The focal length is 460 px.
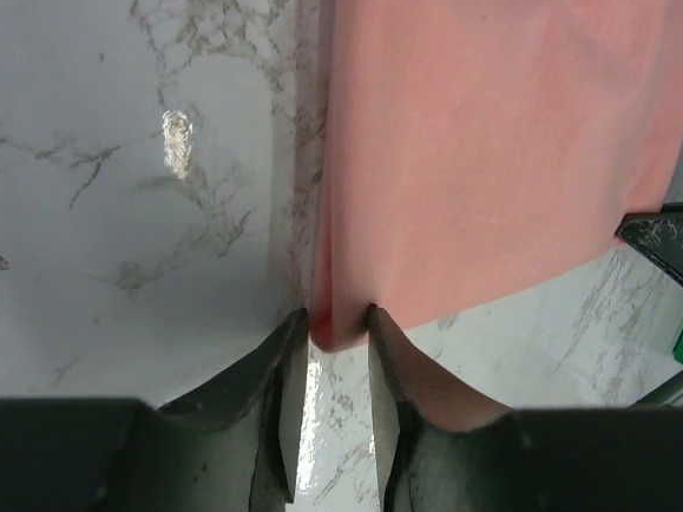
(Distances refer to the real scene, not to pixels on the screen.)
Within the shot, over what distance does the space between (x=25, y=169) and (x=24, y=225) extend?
12mm

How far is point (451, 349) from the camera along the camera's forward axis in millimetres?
213

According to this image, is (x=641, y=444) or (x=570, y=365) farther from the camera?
(x=570, y=365)

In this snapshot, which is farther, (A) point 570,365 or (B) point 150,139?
(A) point 570,365

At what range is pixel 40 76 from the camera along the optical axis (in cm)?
9.0

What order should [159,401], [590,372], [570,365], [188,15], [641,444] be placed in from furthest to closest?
[590,372] > [570,365] > [159,401] > [188,15] > [641,444]

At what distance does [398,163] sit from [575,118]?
9.6 centimetres

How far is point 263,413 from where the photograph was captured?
0.229 feet

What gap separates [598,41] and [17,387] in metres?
0.23

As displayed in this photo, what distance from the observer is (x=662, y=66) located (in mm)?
219

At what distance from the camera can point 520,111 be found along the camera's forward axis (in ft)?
0.56

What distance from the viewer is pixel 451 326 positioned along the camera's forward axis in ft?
0.68

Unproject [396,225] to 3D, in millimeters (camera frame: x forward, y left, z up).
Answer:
(153, -18, 10)

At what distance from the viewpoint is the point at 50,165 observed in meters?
0.10

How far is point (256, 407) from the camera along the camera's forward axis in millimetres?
74

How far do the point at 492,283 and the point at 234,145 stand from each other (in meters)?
0.13

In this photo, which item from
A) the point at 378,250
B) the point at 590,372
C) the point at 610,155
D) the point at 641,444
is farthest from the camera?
the point at 590,372

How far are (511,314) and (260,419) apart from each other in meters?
0.20

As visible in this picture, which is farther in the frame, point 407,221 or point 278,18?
point 407,221

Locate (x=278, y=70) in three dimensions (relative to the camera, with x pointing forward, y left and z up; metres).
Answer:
(0.118, 0.016, 0.047)

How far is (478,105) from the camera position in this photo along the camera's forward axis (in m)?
0.16

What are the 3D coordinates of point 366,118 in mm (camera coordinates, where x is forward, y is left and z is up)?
(131, -7, 39)

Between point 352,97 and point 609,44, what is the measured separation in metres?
0.13
